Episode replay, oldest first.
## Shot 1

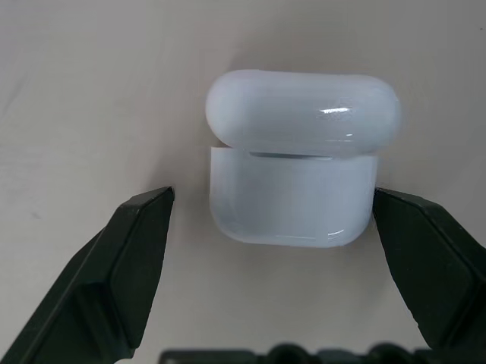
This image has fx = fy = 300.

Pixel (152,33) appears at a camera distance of 9.4 centimetres.
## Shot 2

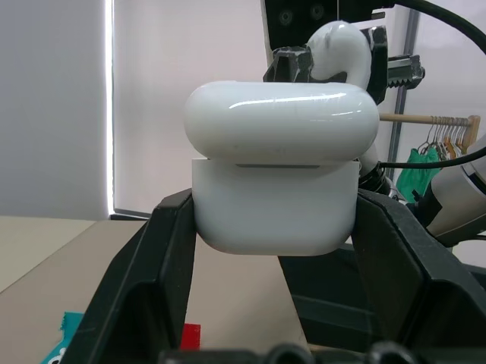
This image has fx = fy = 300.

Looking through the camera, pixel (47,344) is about 29.6 centimetres away.
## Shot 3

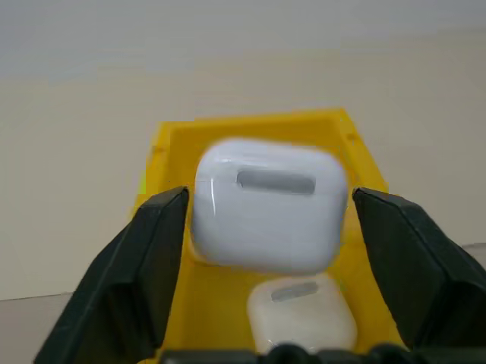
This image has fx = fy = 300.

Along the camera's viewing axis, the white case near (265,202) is 9.0 centimetres out.
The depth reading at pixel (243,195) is 9.0 centimetres.
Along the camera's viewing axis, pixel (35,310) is 15.9 centimetres out.
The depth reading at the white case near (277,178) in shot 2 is 8.7 centimetres.
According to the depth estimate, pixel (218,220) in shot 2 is 8.8 centimetres from the camera.
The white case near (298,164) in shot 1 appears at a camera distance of 8.0 centimetres.
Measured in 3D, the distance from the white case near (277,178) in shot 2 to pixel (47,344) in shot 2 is 33.6 centimetres.
